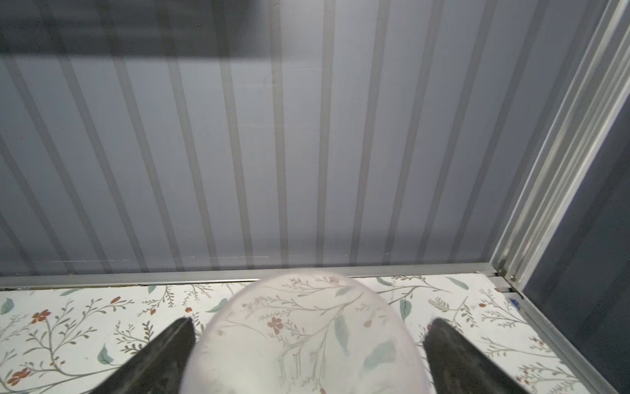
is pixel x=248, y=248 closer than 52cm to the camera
yes
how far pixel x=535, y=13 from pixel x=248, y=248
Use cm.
approx. 44.5cm
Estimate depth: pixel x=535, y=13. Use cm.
approx. 25.9cm
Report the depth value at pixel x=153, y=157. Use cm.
approx. 30.2cm
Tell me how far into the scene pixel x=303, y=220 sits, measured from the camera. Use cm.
approx. 36.0cm
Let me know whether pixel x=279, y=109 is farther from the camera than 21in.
no
